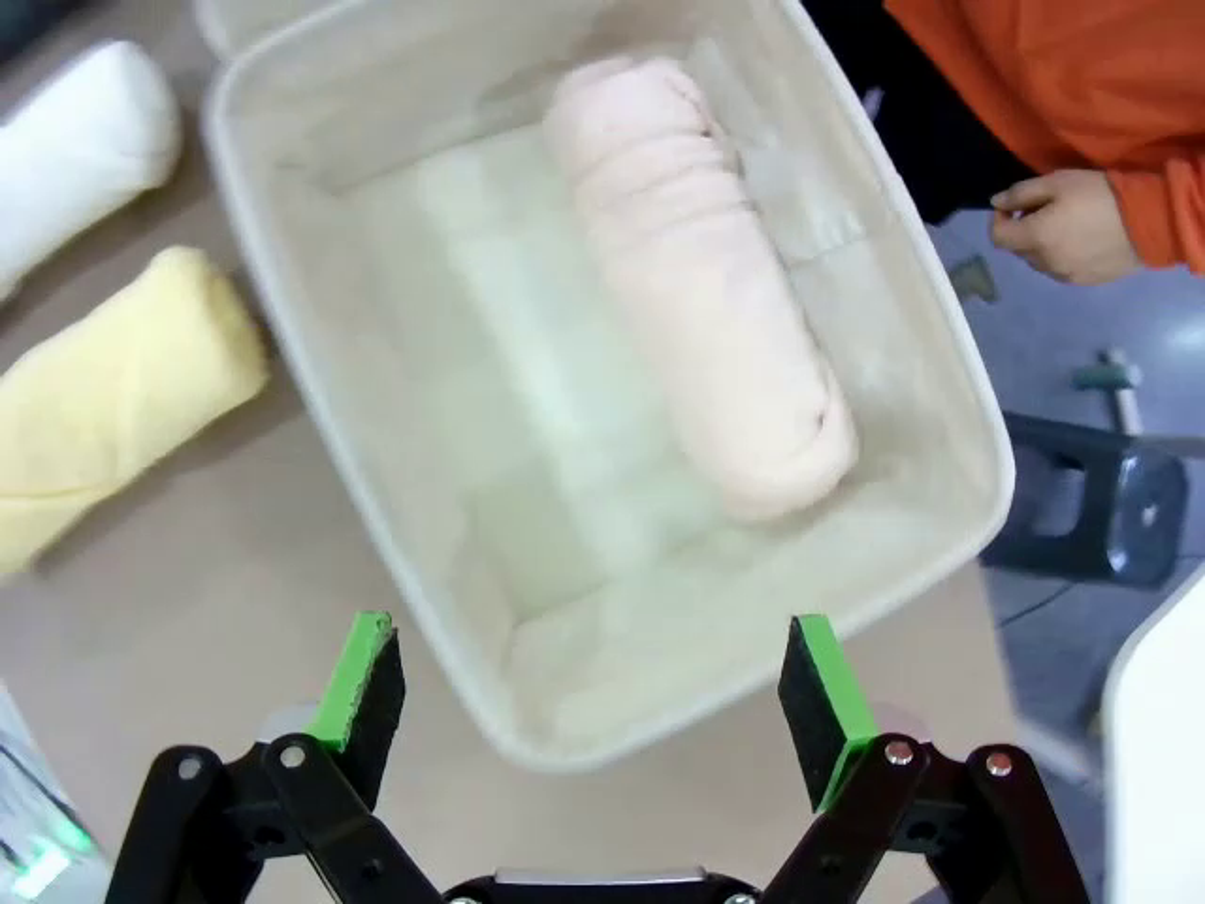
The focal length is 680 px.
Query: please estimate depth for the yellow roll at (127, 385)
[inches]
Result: Approximately 9.2 inches.
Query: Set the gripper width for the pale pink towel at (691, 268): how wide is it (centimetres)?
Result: Approximately 7.0 centimetres.
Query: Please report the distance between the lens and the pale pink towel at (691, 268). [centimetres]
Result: Approximately 26.2 centimetres.
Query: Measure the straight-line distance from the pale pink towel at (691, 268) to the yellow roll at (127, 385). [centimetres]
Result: Approximately 23.8 centimetres.
